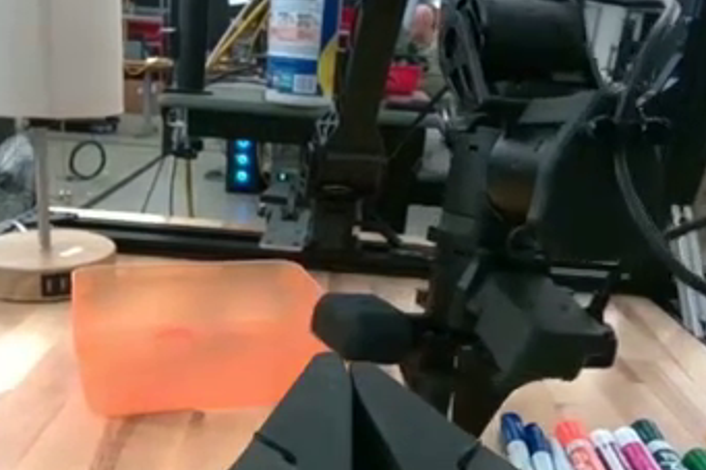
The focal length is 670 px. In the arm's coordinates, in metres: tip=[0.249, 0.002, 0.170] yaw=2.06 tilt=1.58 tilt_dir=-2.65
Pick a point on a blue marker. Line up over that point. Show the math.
Blue marker: at (539, 444)
Where the gripper would land: below the picture
Gap right in the picture ≈ 0.139 m
Gap up in the picture ≈ 0.230 m
Picture right, in the arm's axes = (cos(yaw), sin(yaw)) = (cos(2.06), sin(2.06)) = (-0.470, 0.883)
Picture up, in the arm's axes = (-sin(yaw), cos(yaw)) = (-0.883, -0.470)
Move = gap right × picture right + gap up × picture up = 0.139 × (-0.470, 0.883) + 0.230 × (-0.883, -0.470) = (-0.268, 0.015) m
New position = tip + move = (0.249, 0.002) + (-0.268, 0.015) = (-0.019, 0.017) m
Distance to move = √((-0.268)² + 0.015²) = 0.268 m
Lined up before the move (within 0.02 m)? 0.268 ≥ 0.02, so no
